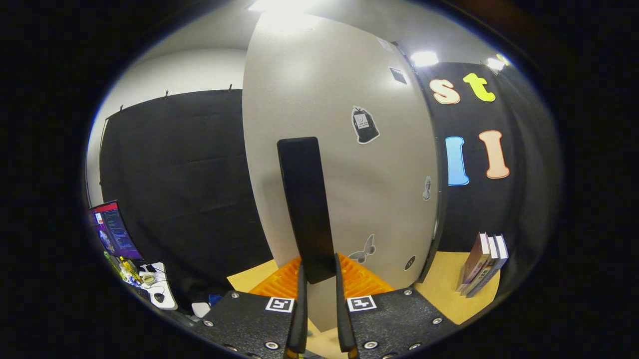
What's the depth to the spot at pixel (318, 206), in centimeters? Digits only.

12.5

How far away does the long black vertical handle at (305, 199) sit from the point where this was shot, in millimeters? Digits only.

121

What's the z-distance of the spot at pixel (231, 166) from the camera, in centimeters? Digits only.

90.7

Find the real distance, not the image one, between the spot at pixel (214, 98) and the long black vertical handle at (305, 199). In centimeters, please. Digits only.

125.2

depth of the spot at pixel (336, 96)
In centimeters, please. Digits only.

15.4

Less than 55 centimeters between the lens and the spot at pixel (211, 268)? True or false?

false

